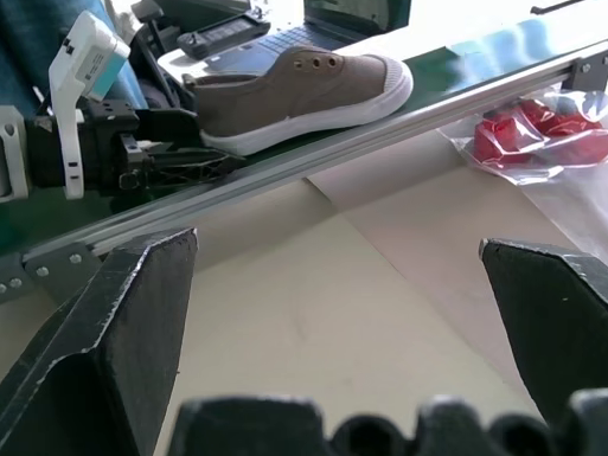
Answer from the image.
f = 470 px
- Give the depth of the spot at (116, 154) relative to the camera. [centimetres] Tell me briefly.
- The spot at (116, 154) lies at roughly 31.5 cm from the camera.
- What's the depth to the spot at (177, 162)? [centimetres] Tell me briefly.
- The distance from the camera to the spot at (177, 162) is 31.7 cm.
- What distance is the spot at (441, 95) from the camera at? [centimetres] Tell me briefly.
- The camera is separated from the spot at (441, 95) by 37.0 cm.
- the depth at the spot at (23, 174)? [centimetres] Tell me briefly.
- From the lens, the spot at (23, 174) is about 28.6 cm away.
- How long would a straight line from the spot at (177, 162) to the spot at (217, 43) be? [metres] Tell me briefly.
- Measured in 3D, the distance from the spot at (177, 162) to the spot at (217, 43) is 0.672 m.
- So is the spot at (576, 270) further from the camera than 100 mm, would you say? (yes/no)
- No.
